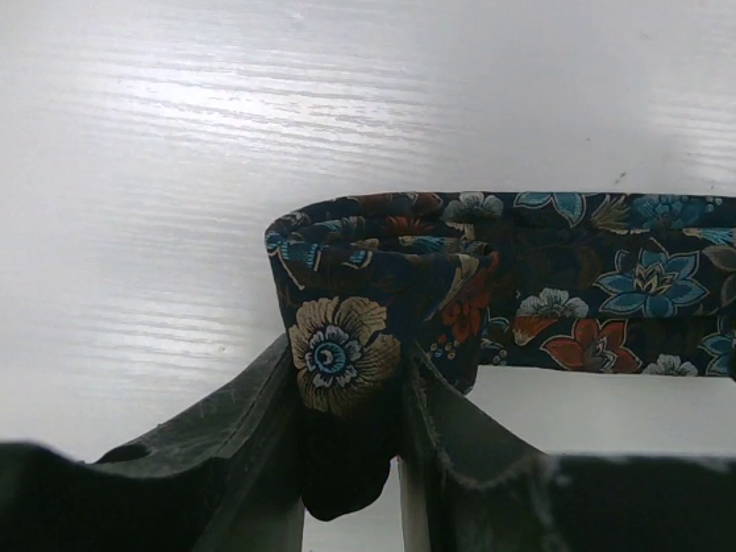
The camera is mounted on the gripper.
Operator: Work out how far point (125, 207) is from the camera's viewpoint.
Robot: 203 millimeters.
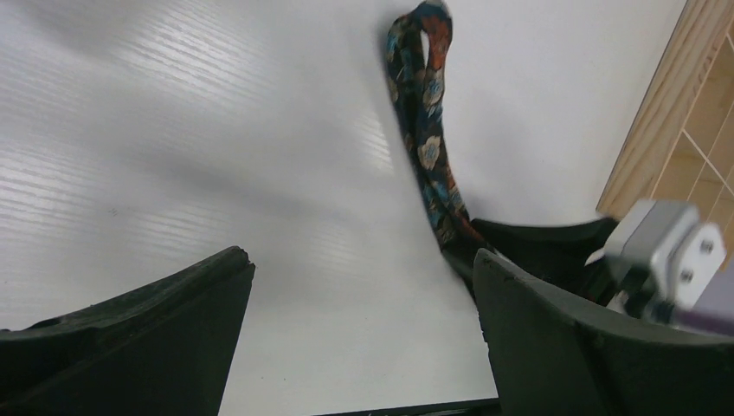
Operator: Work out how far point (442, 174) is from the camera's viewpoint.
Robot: 286 millimeters.
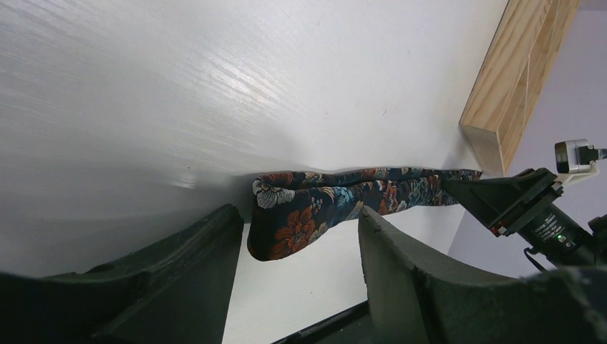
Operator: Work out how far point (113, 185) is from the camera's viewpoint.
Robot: 105 millimeters.
